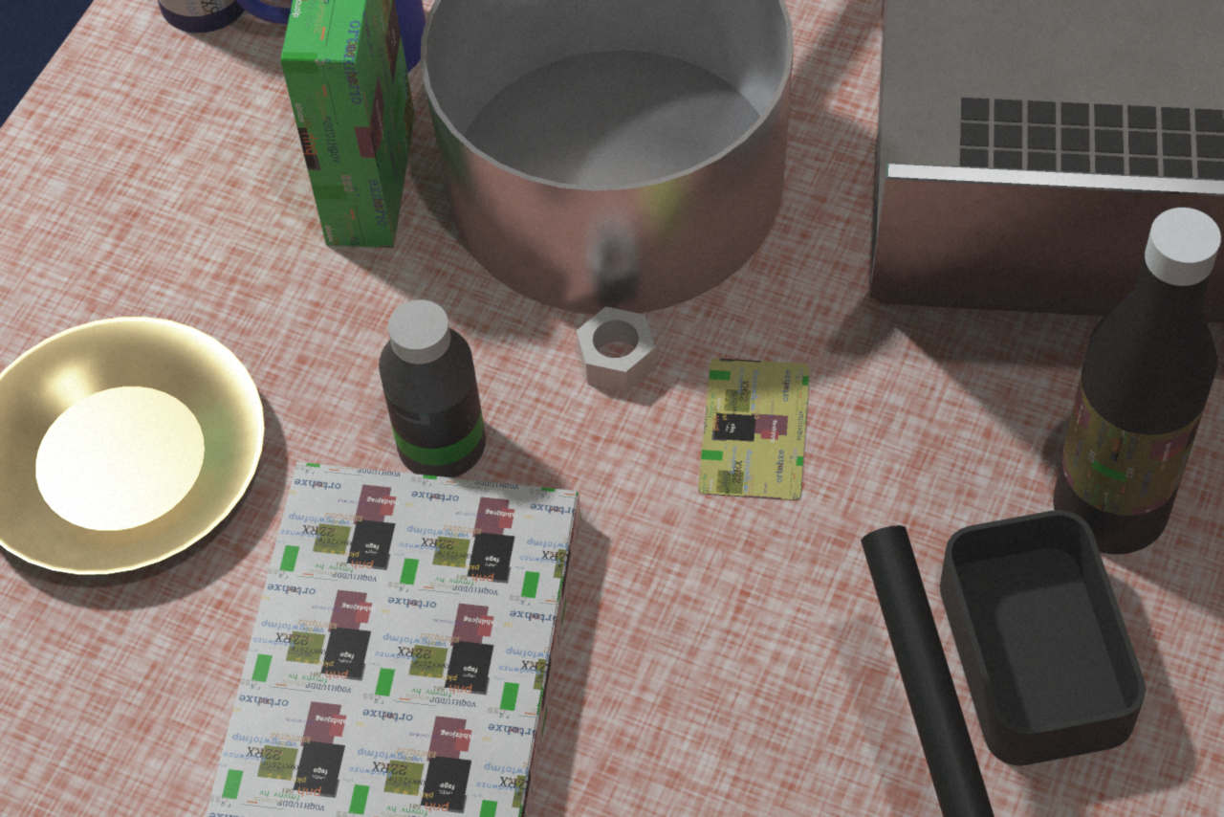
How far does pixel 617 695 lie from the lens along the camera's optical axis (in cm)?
113.9

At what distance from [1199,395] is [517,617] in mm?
346

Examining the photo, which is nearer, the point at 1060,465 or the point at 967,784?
the point at 967,784

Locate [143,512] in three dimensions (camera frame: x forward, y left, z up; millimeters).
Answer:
(1205, 247, -55)

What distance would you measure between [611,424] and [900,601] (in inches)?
9.84

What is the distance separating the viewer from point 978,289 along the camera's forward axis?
1.219 metres

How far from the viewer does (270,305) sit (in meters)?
1.279

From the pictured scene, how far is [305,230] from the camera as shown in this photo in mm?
1307

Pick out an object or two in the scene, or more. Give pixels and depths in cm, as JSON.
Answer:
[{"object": "bottle", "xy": [1143, 391], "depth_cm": 105.0}, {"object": "tray", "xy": [1040, 638], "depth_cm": 114.3}]

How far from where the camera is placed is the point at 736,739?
3.688 feet

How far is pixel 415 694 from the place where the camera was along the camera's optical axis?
1115 mm

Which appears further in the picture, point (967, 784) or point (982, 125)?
point (982, 125)

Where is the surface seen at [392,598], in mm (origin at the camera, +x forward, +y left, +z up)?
(1144, 110, -95)

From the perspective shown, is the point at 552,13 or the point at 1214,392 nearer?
the point at 1214,392

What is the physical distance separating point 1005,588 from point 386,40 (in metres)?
0.445

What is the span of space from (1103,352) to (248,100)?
0.561 metres

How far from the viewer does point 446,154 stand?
4.029ft

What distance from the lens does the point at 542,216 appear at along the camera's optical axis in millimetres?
1197
